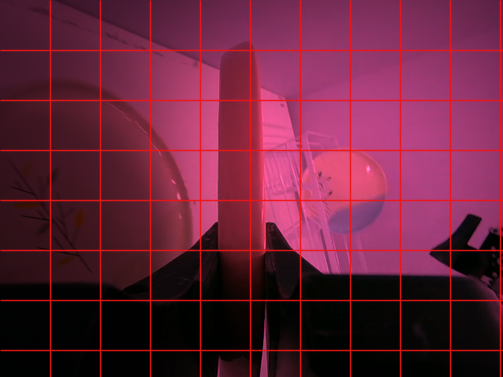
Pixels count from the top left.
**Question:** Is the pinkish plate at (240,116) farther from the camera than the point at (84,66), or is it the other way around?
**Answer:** point at (84,66)

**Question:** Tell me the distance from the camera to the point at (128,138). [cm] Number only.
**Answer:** 31.9

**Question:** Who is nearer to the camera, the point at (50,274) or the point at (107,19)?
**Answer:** point at (50,274)

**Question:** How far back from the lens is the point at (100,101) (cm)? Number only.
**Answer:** 29.7

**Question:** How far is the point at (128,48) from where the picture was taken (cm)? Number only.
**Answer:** 34.8

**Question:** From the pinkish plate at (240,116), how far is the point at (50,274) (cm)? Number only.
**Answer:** 18.2

